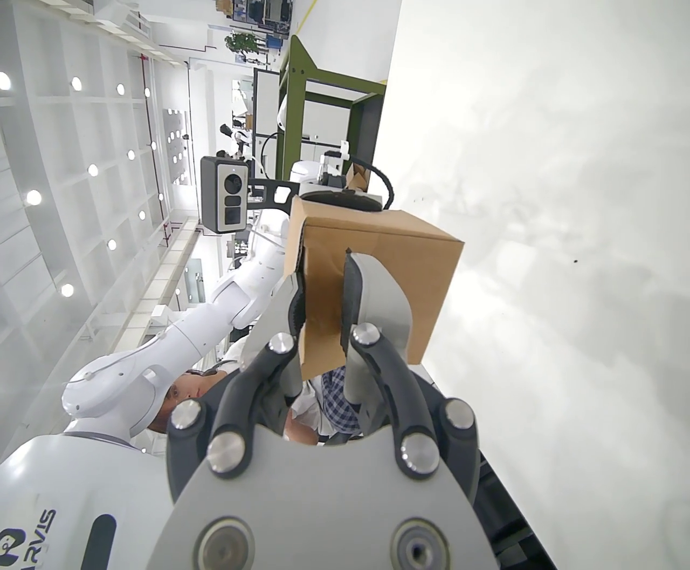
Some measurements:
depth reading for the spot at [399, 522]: 4.6 centimeters
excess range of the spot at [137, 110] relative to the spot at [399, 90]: 475.1 centimeters
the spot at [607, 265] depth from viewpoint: 19.5 centimeters
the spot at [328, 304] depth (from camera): 13.3 centimeters
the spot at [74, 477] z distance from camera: 24.3 centimeters
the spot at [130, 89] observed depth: 485.3 centimeters
